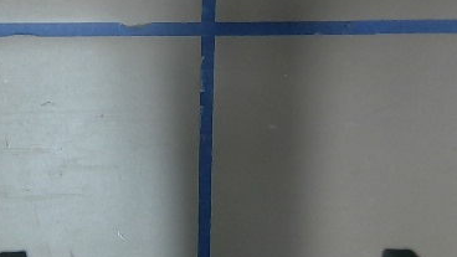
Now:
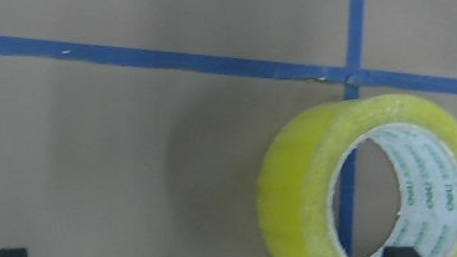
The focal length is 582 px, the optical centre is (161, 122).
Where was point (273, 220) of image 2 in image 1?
out of view
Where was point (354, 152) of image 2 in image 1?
out of view
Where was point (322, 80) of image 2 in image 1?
out of view
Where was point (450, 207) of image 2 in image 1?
out of view
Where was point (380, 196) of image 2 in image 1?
out of view
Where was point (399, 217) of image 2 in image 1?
out of view
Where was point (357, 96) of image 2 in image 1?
out of view
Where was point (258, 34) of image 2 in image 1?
out of view
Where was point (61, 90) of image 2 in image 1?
out of view
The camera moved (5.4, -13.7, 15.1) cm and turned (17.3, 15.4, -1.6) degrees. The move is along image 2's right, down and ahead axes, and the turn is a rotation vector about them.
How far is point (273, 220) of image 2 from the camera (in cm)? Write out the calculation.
Same point in image 1: out of view, so can't triangulate
Estimated depth ≈ 30.1 cm
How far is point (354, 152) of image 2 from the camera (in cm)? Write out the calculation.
Same point in image 1: out of view, so can't triangulate
Estimated depth ≈ 34.2 cm
